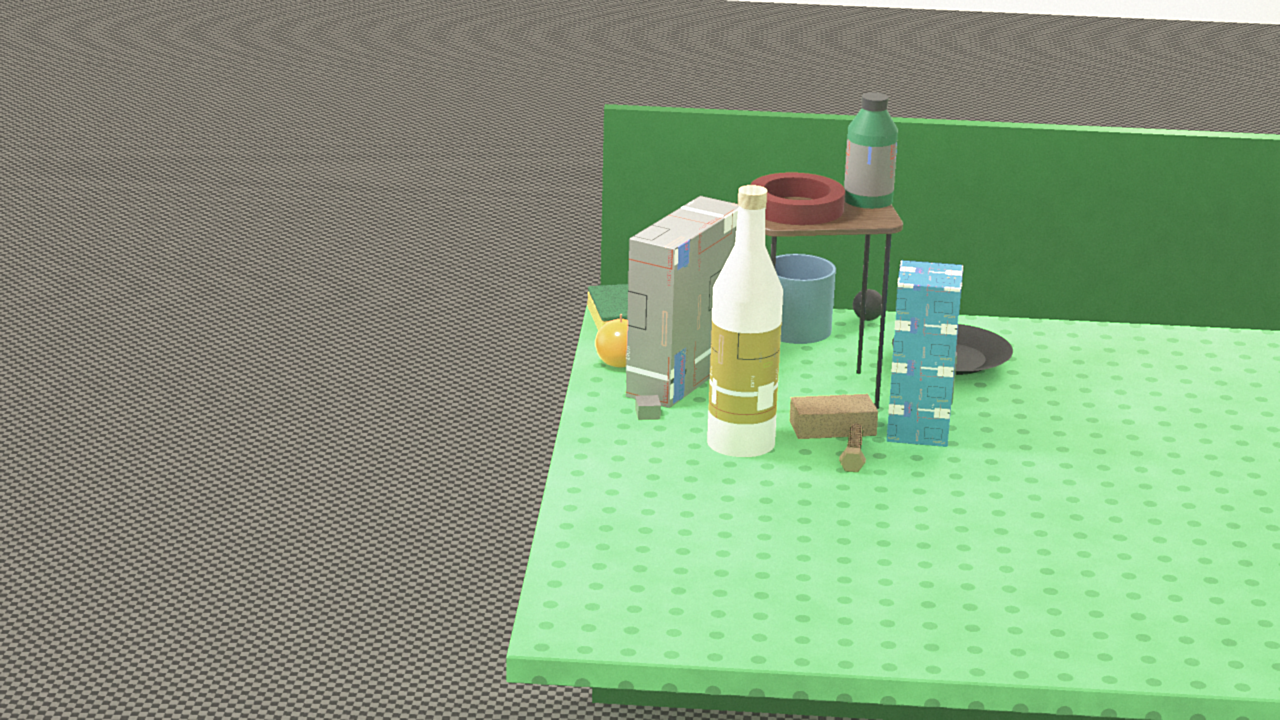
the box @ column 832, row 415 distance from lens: 2.8 m.
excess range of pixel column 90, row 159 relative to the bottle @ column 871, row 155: 3.2 m.
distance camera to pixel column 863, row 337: 2.9 m.
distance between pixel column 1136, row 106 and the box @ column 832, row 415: 4.0 m.
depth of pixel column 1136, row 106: 6.6 m.
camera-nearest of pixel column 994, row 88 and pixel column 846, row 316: Pixel column 846, row 316.
